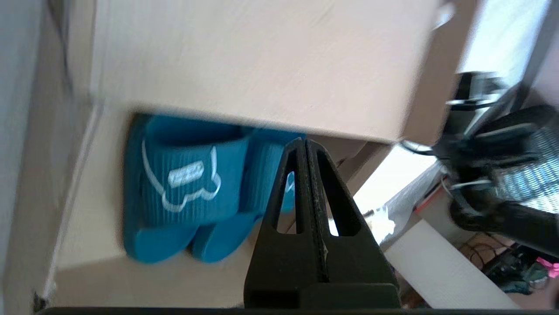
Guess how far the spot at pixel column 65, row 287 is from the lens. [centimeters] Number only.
29.1
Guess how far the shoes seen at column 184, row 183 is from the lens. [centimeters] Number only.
23.8
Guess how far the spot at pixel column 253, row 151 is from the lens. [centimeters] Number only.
27.9
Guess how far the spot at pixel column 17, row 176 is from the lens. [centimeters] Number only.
22.2
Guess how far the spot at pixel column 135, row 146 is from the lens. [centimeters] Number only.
22.7
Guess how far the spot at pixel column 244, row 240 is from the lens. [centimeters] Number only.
43.5
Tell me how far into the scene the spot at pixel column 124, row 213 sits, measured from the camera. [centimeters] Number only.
29.4
